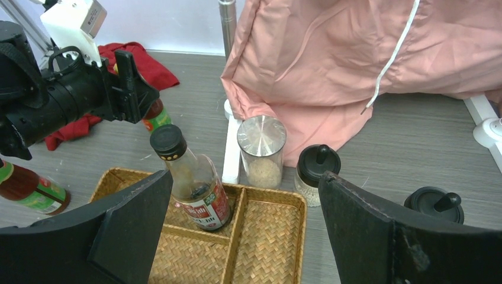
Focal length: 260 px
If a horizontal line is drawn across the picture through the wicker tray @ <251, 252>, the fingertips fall above it.
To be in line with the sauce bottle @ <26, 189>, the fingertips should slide 13.8 in left.
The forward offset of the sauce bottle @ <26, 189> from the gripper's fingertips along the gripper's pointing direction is 4.9 in.
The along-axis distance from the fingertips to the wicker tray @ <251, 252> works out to 1.9 in.
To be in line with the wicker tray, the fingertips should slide 0.4 in right.
